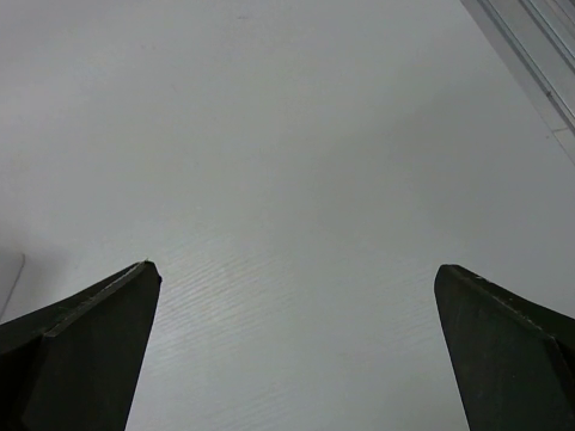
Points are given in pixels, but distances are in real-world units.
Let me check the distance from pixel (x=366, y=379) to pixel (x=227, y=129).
The direct distance between pixel (x=366, y=379) and pixel (x=227, y=129) works out to 225 millimetres.
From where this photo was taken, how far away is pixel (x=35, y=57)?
The photo places pixel (x=35, y=57) at a depth of 462 millimetres.
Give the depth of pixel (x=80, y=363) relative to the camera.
The range from the camera to pixel (x=80, y=363) is 100 millimetres.
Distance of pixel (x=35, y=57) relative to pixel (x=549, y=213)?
The distance from pixel (x=549, y=213) to pixel (x=35, y=57) is 480 millimetres.
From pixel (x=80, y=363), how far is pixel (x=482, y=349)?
The 3D distance between pixel (x=80, y=363) and pixel (x=482, y=349) comes to 90 millimetres.
